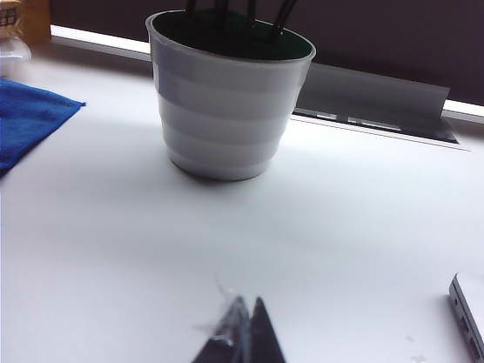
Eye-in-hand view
Is the ribbed white plant pot near (x=227, y=102) on the gripper's line, within 3 centimetres?
No
10 centimetres forward along the gripper axis — would that still leave it short of the ribbed white plant pot near (x=227, y=102)?
Yes
